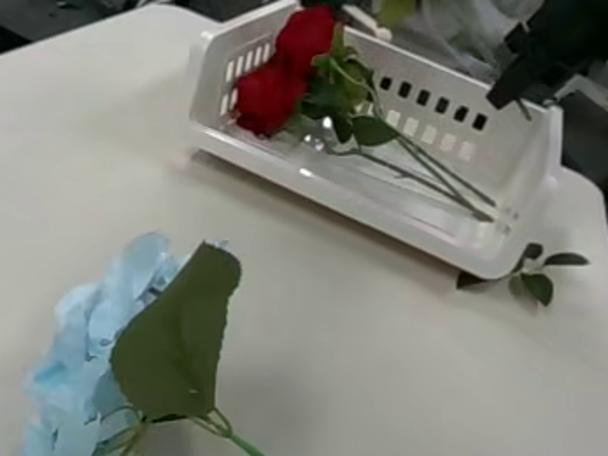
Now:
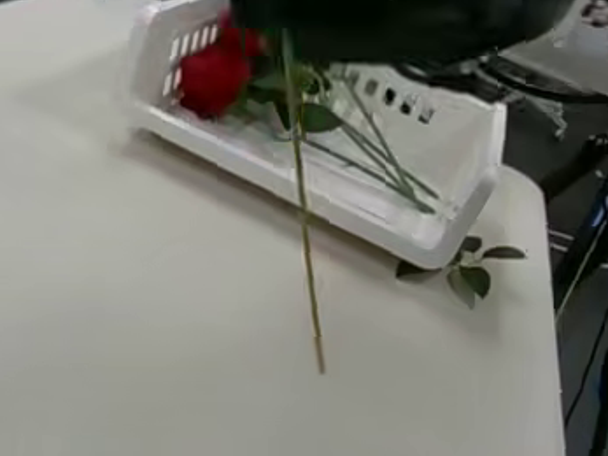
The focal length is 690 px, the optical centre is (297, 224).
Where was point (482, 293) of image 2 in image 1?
[545, 300]
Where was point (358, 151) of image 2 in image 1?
[413, 162]
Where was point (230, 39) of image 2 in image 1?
[282, 57]
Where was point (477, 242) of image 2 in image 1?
[538, 249]
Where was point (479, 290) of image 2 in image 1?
[541, 297]
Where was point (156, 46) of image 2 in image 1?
[213, 69]
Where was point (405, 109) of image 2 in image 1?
[459, 117]
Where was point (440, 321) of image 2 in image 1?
[503, 331]
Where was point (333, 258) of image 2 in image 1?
[393, 271]
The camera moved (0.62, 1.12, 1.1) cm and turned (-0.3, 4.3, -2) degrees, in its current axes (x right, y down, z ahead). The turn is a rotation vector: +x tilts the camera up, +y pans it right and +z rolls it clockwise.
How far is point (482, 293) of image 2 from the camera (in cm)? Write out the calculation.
Same point in image 1: (545, 300)
Lens distortion: small
With the camera's turn undone = (545, 300) rotated by (0.3, -4.3, 2) degrees = (485, 302)
Parallax in y = 302 - 293 = 9 px, too small to triangulate
Depth by eye: about 65.7 cm
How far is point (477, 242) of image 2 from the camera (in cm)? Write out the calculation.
Same point in image 1: (538, 249)
Lens distortion: small
With the camera's turn undone = (538, 249) rotated by (0.3, -4.3, 2) degrees = (480, 252)
Parallax in y = 252 - 242 = 10 px
Pixels from centre = 252 - 224 = 28 px
Depth = (focal length * move down - pixels from centre * move ahead) / parallax = (690 * 1.12 - 28 * 1.1) / 10 = (772.8 - 30.8) / 10 = 742 / 10 = 74.2 cm
